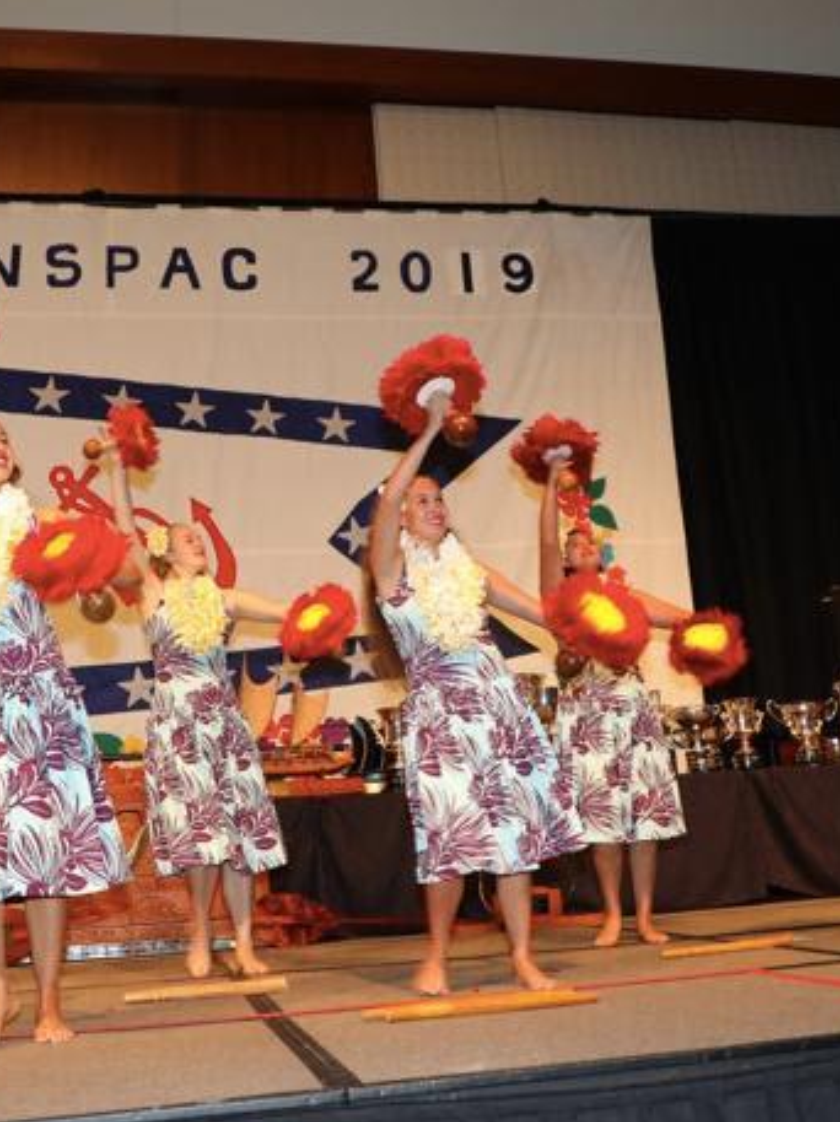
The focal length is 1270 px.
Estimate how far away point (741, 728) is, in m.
6.719
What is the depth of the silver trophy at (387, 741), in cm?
626.6
